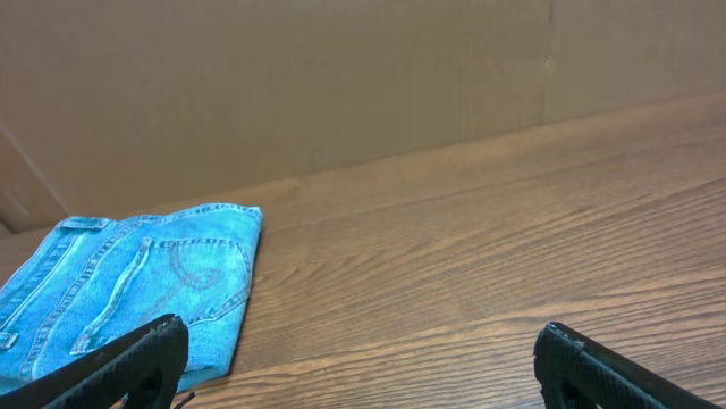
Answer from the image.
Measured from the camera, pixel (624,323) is 27.7 centimeters away.
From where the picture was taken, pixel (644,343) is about 26.0 centimeters away.
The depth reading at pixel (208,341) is 29.3 centimeters.
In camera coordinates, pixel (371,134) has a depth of 59.8 centimeters.
